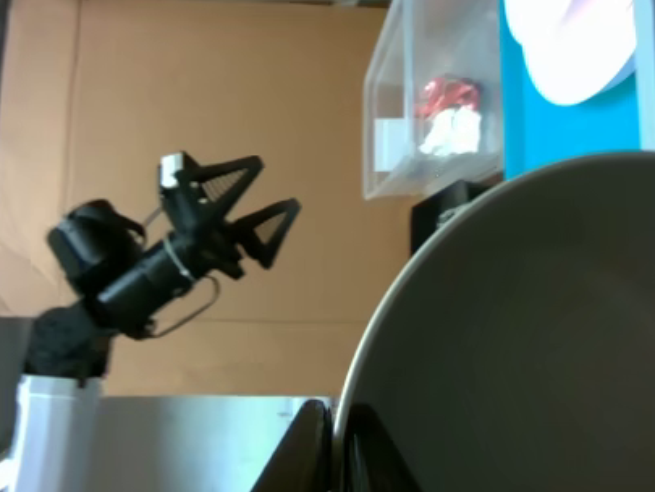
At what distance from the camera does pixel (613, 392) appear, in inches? 5.4
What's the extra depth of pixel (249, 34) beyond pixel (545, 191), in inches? 39.4
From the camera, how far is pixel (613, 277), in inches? 5.1
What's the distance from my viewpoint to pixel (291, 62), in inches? 44.0
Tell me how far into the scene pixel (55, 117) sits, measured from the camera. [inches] 42.2
